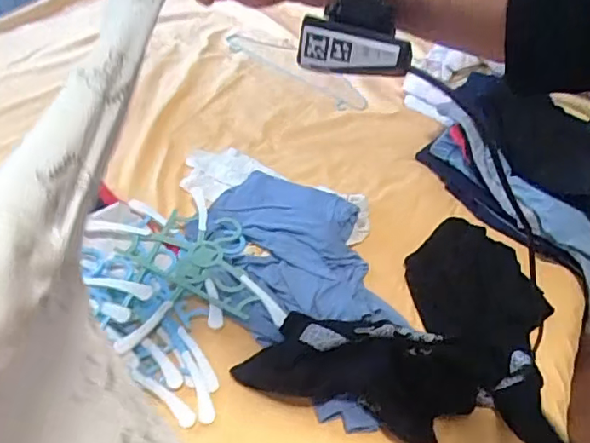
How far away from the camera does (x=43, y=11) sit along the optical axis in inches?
56.71

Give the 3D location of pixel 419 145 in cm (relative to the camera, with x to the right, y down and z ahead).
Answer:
(27.2, -16.5, 122.9)

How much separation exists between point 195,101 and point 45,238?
109.0cm

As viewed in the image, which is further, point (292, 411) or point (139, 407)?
point (292, 411)

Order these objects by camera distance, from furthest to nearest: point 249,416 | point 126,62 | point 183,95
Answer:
point 183,95, point 249,416, point 126,62

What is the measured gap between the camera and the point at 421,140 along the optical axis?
123.6 cm

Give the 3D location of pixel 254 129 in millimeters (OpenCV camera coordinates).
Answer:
(-86, -198, 1225)

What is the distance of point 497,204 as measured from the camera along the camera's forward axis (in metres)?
1.08

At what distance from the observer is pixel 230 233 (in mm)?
949

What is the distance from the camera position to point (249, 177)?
106.2 centimetres

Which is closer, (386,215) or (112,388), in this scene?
(112,388)

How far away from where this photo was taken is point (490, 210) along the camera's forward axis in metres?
1.06

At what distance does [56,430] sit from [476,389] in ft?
1.95

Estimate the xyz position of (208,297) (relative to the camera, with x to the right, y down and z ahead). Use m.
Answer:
(-0.132, 0.116, 0.849)

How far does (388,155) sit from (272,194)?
0.967 ft

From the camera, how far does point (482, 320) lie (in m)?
0.89

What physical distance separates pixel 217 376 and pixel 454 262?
1.475 feet

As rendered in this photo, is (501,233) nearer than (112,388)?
No

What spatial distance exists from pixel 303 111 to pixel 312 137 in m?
0.12

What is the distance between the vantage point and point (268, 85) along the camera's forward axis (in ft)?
4.36

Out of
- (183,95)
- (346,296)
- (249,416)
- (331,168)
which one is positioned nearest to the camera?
(249,416)

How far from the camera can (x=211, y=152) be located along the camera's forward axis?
1.14 m

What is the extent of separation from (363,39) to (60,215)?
20.4 centimetres
